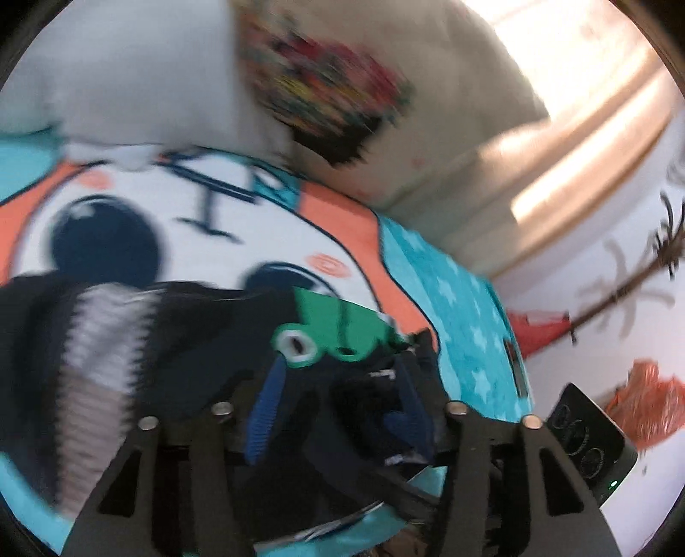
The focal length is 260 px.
<question>Which has the larger distance to the camera, pixel 126,256 or pixel 316,157?</question>
<answer>Pixel 316,157.</answer>
<question>I'd like the distance from the camera to pixel 365,270. Round it.</question>
<answer>About 30 centimetres.</answer>
<question>Verify: pixel 243,246 has smaller depth from the camera than pixel 205,361.</question>
<answer>No.</answer>
<question>Estimate the camera's range to pixel 256,253. Round it.</question>
<answer>About 21 centimetres.</answer>
<question>For this image, determine the depth of pixel 480,268. Round it.</question>
<answer>About 65 centimetres.</answer>
<question>Distance of pixel 205,361 relative to pixel 243,246? Round it.</question>
<answer>About 11 centimetres.</answer>
<question>Quick check: how far is pixel 480,268 from pixel 365,270? Round it.</question>
<answer>About 51 centimetres.</answer>
